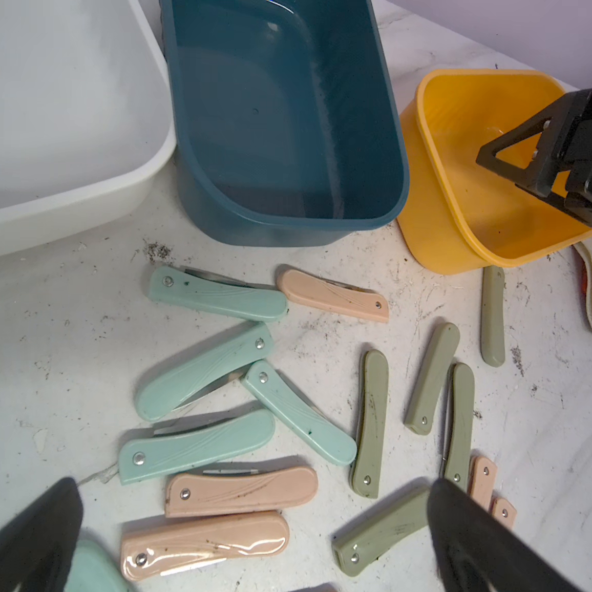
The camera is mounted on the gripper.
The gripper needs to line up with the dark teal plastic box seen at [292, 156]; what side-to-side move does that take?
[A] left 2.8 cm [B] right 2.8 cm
[B] right 2.8 cm

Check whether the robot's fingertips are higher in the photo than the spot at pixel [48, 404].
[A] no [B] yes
[A] no

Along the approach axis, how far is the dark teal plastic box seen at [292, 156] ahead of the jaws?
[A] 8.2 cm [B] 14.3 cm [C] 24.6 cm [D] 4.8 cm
[C] 24.6 cm

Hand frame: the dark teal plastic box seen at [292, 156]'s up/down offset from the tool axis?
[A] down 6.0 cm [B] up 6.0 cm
[B] up 6.0 cm

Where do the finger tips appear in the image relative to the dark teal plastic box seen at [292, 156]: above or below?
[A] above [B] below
[B] below

